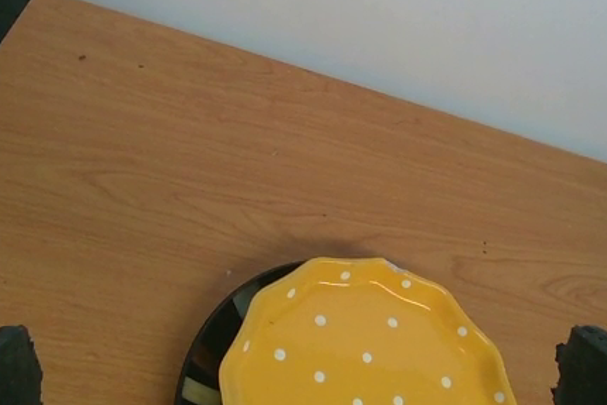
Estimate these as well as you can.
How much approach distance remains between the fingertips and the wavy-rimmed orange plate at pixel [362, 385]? Approx. 0.186 metres.
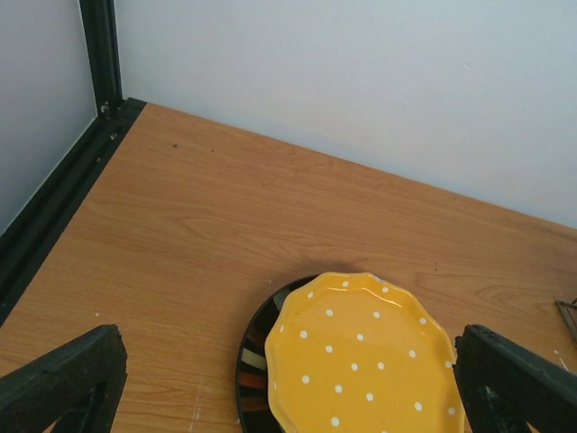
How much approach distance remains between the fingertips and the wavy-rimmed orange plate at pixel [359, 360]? Approx. 0.181 metres.
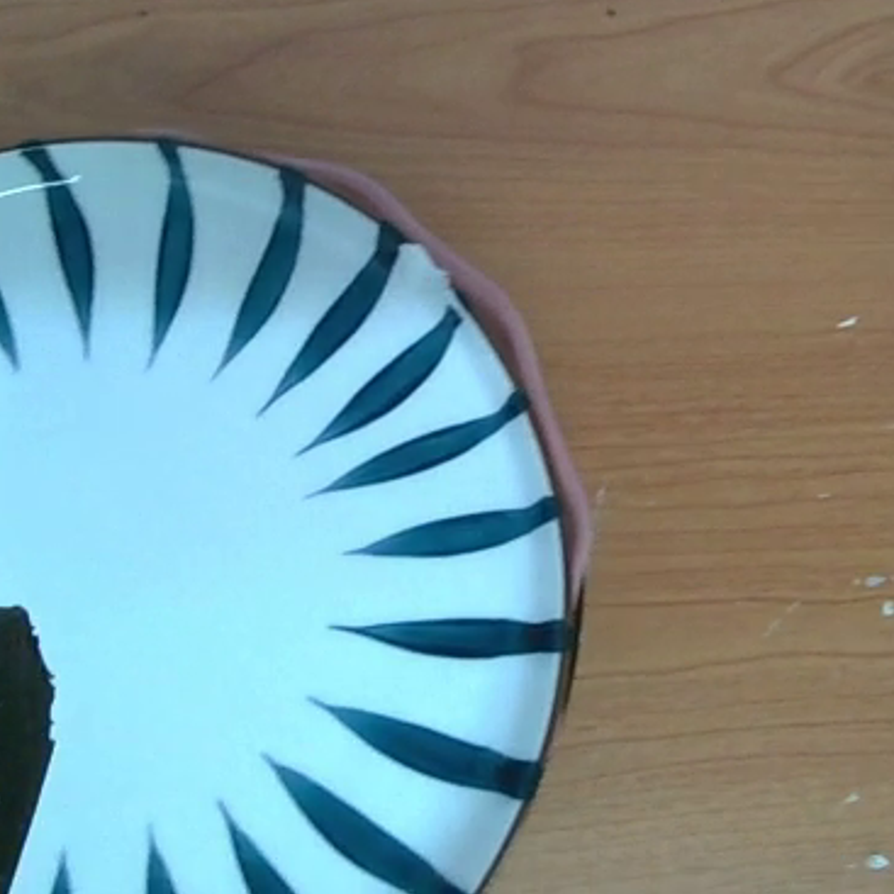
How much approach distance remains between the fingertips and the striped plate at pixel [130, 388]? Approx. 0.118 metres.
